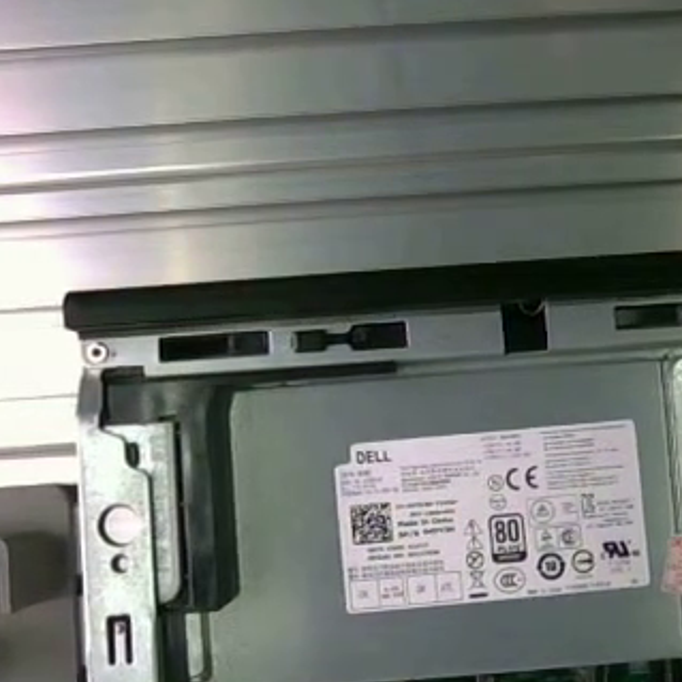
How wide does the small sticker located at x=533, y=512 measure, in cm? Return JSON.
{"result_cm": 4.2}
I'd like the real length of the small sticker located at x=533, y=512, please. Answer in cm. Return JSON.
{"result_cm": 7.7}
